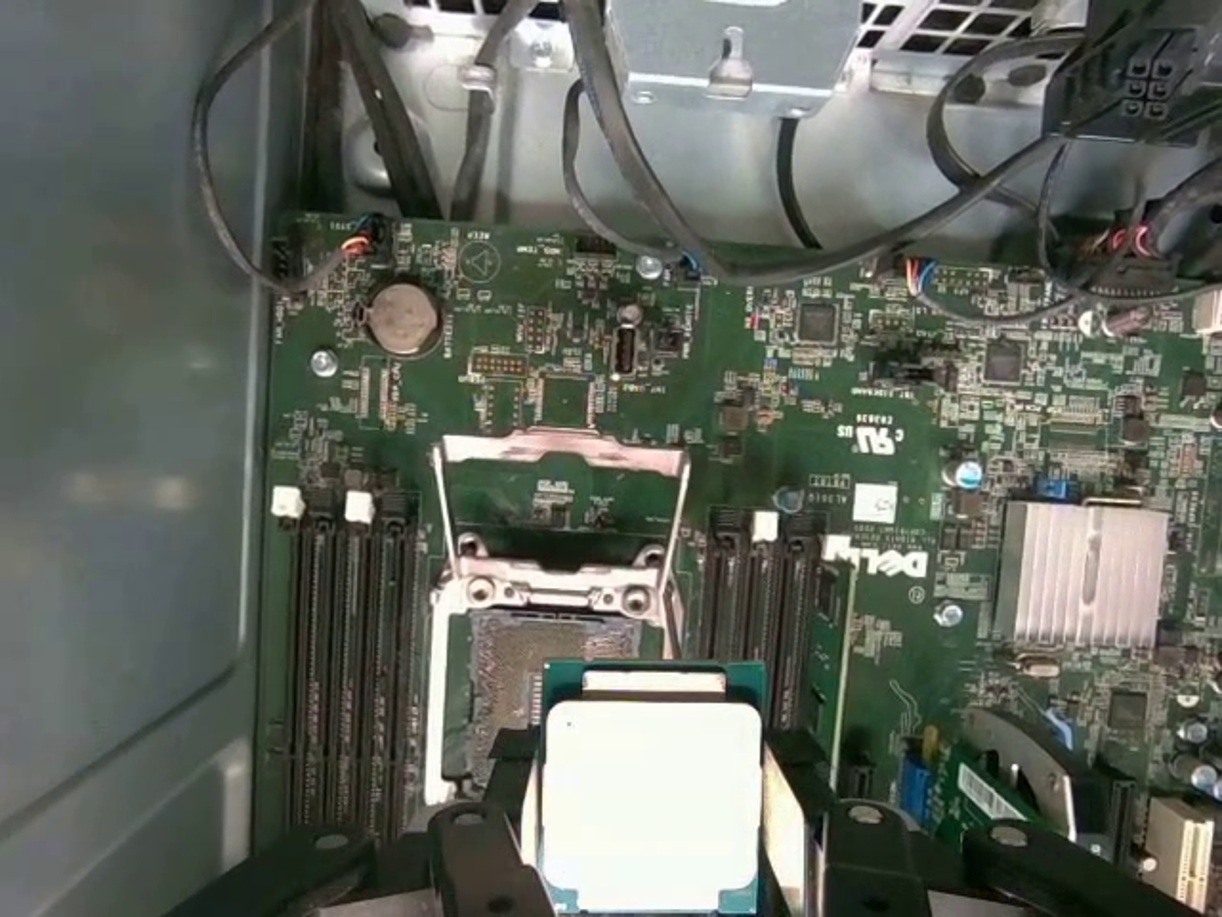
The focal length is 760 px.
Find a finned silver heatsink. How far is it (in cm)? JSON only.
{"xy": [1079, 570], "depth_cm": 22.7}
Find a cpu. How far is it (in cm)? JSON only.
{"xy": [650, 791], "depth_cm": 14.4}
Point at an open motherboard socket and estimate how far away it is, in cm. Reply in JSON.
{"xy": [506, 660], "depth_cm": 23.1}
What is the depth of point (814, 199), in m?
0.241
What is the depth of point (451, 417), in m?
0.231
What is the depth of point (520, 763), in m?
0.127
